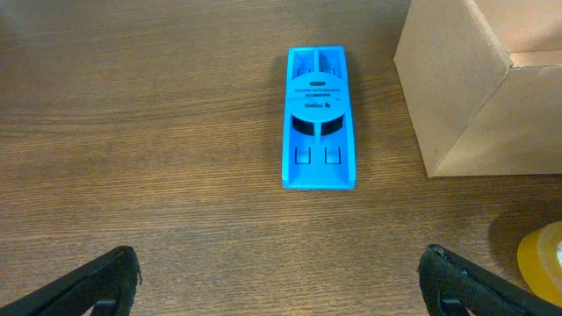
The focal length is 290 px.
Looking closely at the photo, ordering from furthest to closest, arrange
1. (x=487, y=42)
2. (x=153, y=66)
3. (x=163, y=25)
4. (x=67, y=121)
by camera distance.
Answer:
1. (x=163, y=25)
2. (x=153, y=66)
3. (x=67, y=121)
4. (x=487, y=42)

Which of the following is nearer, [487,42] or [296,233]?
[487,42]

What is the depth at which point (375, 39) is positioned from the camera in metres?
0.298

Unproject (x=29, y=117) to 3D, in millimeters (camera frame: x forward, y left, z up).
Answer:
(282, 253, 42)

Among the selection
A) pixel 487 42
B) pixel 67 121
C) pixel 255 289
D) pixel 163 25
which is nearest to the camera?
pixel 487 42

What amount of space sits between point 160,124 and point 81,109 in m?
0.092

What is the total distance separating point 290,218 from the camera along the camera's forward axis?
203 millimetres

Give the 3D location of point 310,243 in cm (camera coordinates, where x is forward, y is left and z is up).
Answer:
(19.3, -1.9, -5.7)

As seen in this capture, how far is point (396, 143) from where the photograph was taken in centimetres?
22.8

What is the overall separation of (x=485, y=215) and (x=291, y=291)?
14.0 centimetres

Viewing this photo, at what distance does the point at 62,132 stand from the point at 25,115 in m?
0.057

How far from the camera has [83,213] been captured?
22.0 cm

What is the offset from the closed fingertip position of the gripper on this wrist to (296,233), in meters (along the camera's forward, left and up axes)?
(0.102, -0.011, -0.018)

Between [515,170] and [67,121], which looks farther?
[67,121]

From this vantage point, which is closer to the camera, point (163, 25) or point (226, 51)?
point (226, 51)

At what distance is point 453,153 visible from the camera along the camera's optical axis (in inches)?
7.56

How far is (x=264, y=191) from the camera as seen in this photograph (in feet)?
0.709

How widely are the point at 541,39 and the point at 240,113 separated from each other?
0.956ft

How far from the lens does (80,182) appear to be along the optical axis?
0.236 metres

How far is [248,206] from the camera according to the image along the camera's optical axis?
211mm

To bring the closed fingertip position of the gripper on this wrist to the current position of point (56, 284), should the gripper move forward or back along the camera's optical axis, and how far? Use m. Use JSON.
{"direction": "back", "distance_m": 0.029}

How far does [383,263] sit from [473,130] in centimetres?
10.0

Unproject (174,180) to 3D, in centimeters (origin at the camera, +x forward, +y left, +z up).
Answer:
(22.8, 8.7, -1.7)

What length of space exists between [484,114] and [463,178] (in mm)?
65

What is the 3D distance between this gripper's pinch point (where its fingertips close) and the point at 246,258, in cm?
10.5

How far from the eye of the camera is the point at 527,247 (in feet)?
0.556

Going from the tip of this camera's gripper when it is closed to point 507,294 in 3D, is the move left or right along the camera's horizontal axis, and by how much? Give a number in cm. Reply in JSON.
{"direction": "right", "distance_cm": 5.0}
